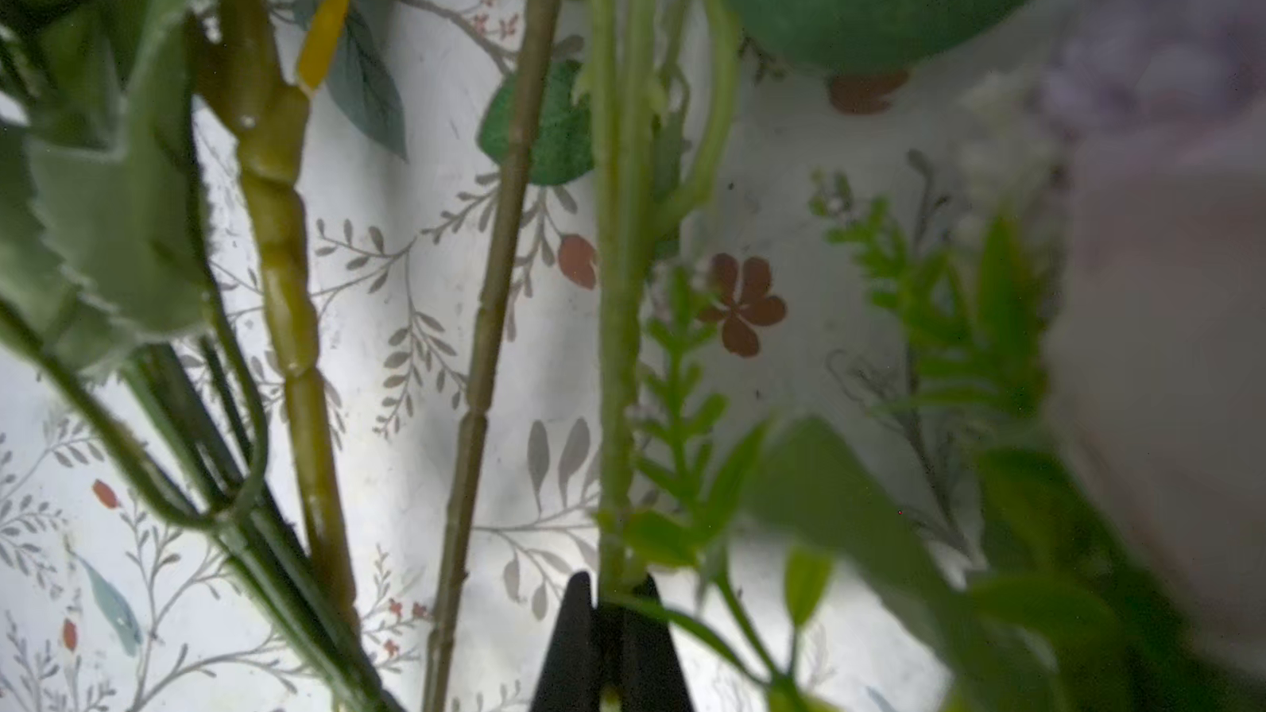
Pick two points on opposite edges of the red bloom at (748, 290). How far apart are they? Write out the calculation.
True size ≈ 1.7 cm
Opposite edges: (734, 353), (756, 257)
Size in pixels = √((756 − 734)² + (353 − 257)²) = 98 px
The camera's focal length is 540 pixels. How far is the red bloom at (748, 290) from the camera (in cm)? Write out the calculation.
Distance = focal length × true size ÷ size in pixels = 540 × 1.7 ÷ 98 = 9.4 cm
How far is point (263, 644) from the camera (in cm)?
14.0
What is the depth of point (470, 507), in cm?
11.1
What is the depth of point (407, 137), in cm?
11.2
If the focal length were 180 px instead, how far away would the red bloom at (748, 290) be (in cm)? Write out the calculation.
Distance = focal length × true size ÷ size in pixels = 180 × 1.7 ÷ 98 = 3.1 cm
